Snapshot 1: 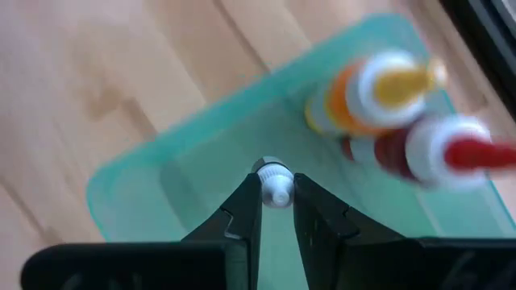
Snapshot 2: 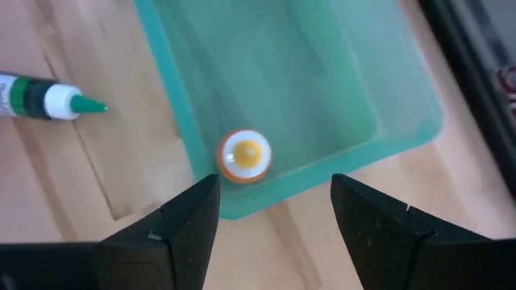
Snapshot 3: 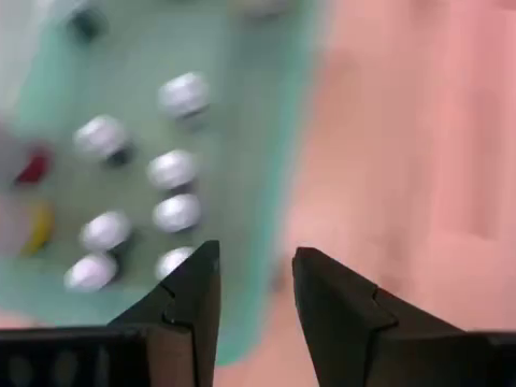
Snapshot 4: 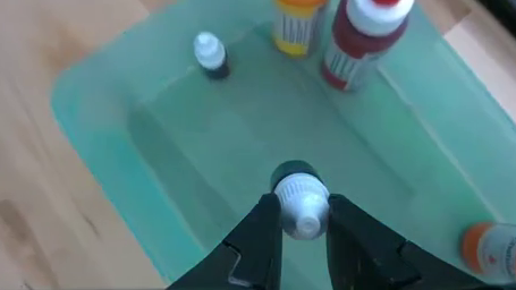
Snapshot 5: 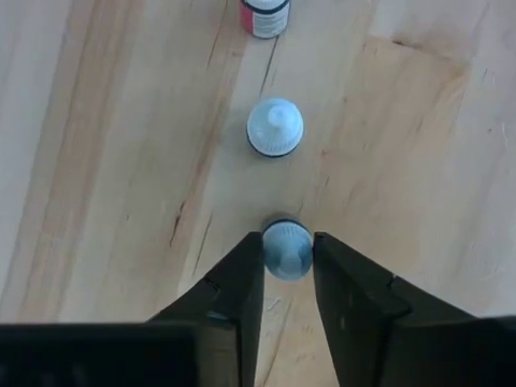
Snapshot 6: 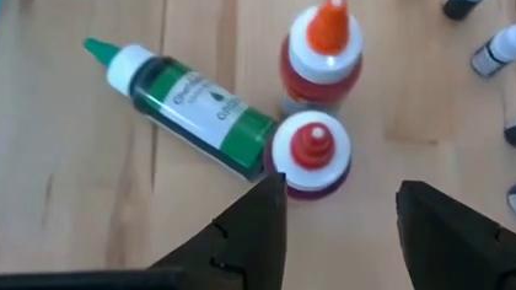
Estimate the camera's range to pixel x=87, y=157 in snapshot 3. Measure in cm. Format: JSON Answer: {"result_cm": 20.7}
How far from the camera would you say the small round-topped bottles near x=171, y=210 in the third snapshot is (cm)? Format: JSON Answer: {"result_cm": 18.6}
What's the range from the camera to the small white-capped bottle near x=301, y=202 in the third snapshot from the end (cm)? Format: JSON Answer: {"result_cm": 10.0}
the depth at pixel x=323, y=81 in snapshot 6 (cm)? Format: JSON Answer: {"result_cm": 15.0}
